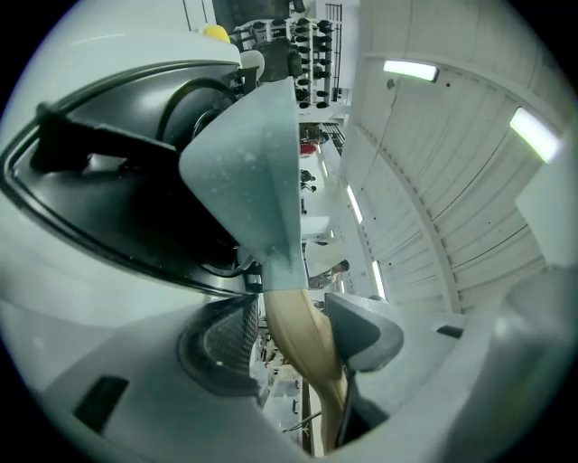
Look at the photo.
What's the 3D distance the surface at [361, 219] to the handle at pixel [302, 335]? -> Roughly 3.22 m in a straight line.
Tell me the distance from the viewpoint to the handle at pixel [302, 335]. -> The handle at pixel [302, 335] sits about 0.06 m away.
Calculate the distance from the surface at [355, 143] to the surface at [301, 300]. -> Best guess: 4.30 m.
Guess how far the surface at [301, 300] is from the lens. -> The depth is 0.08 m.
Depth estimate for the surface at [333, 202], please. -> I'd say 4.12 m.
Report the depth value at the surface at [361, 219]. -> The camera is 2.85 m from the surface at [361, 219].
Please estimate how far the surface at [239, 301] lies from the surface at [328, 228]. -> ~4.23 m
